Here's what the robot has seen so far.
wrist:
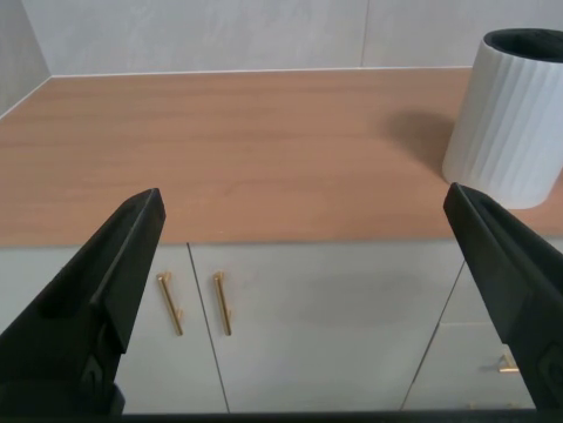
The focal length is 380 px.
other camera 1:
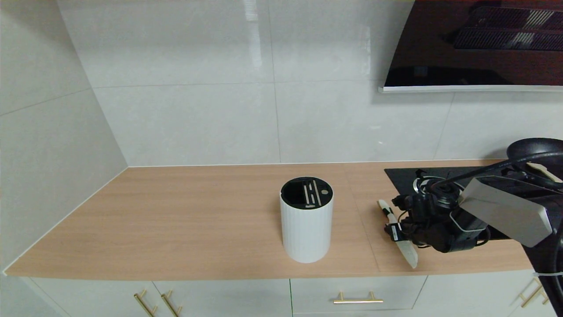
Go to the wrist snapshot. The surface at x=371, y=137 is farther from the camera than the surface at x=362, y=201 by 14.8 centimetres.
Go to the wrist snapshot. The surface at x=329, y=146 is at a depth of 66.3 centimetres.
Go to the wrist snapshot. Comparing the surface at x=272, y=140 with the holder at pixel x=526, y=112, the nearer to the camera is the holder at pixel x=526, y=112.
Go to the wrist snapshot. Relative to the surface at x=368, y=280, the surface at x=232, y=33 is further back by 33.7 centimetres.
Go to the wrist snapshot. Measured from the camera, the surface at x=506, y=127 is 46.9 centimetres away.
